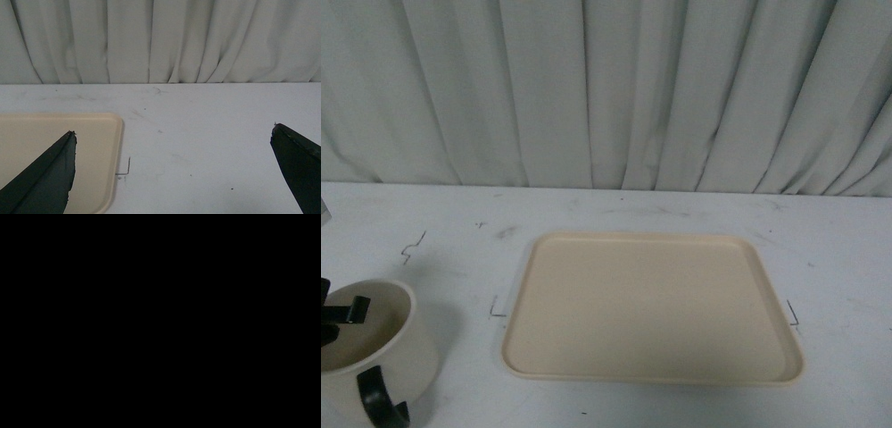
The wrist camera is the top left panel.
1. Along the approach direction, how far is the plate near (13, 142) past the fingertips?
Still 251 mm.
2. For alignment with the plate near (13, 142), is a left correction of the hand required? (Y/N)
Y.
